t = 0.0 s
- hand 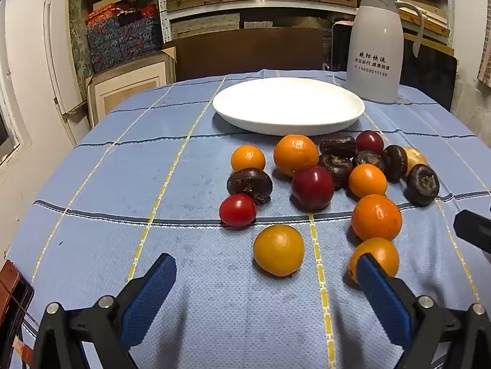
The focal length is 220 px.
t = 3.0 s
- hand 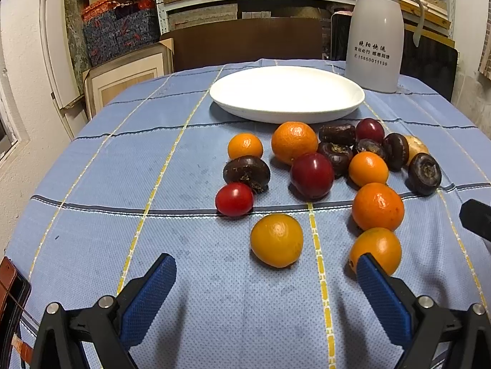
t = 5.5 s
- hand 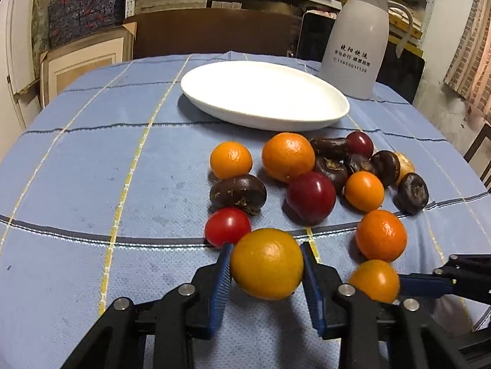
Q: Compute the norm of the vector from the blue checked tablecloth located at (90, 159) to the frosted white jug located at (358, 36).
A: approx. 20 inches
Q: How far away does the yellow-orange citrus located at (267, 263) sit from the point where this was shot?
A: approx. 4 inches
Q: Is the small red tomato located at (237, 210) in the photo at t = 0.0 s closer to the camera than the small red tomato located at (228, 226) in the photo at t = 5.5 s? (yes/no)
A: no
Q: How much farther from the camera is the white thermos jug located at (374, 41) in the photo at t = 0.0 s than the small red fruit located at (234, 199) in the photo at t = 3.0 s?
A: 7 inches
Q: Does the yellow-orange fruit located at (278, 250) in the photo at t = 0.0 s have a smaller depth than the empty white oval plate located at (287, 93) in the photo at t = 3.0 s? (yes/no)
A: yes
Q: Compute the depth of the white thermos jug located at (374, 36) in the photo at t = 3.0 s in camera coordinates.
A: approx. 13 inches
